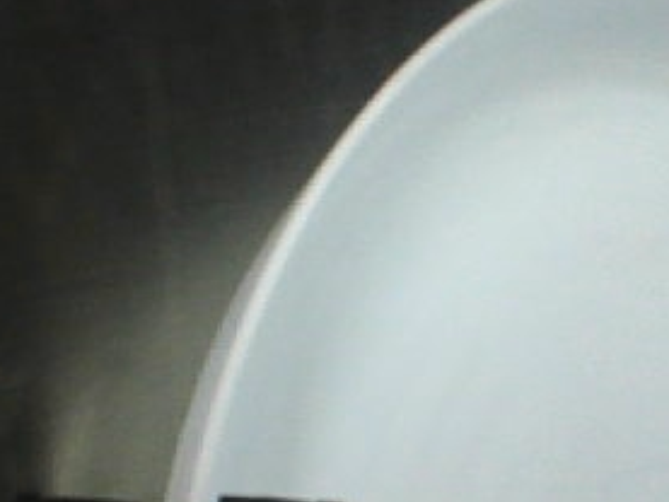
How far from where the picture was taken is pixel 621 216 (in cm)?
17.7

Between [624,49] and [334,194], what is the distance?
54 mm

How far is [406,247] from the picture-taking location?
6.05 inches

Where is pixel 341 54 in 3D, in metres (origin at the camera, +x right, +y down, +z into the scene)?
(0.001, -0.035, 0.220)

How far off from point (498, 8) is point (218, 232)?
6.8 cm

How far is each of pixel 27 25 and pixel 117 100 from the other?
0.02m

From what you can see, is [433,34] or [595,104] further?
[433,34]

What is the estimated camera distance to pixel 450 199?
0.521 feet

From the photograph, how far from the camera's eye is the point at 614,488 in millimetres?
169

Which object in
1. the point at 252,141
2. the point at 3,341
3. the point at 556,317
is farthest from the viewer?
the point at 252,141

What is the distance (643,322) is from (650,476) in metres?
0.02

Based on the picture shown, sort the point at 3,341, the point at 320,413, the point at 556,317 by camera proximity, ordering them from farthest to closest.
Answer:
the point at 3,341, the point at 556,317, the point at 320,413

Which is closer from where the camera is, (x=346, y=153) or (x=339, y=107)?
(x=346, y=153)

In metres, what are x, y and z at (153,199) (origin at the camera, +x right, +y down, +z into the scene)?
(-0.031, -0.009, 0.208)

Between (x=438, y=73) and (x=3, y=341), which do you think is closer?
(x=438, y=73)

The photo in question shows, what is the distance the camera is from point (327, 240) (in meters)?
0.14

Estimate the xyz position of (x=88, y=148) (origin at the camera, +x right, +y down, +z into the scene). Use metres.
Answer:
(-0.042, -0.018, 0.206)

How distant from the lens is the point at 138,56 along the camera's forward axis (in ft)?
0.70

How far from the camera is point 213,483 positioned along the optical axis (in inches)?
4.81

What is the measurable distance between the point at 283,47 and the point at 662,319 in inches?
3.25

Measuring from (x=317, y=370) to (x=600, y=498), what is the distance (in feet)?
0.16

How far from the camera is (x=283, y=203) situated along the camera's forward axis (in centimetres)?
21.5

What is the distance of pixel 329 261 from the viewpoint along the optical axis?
144 mm
